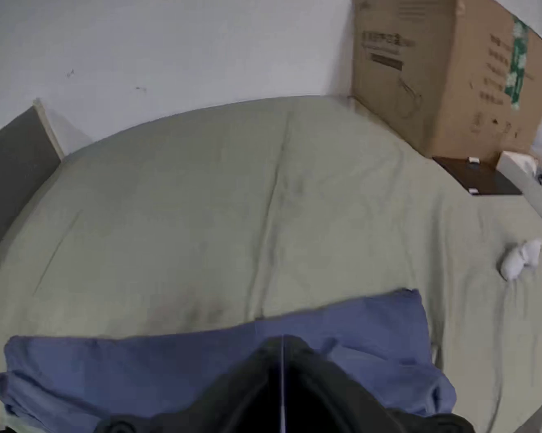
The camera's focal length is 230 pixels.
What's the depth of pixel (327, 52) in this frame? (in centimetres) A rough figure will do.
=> 83 centimetres.
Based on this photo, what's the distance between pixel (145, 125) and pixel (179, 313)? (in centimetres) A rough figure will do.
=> 95 centimetres.
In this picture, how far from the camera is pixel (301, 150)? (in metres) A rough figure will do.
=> 0.55 metres.
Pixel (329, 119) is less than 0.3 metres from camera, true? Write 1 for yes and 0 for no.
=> 0
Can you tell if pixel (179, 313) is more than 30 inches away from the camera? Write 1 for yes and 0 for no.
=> 0
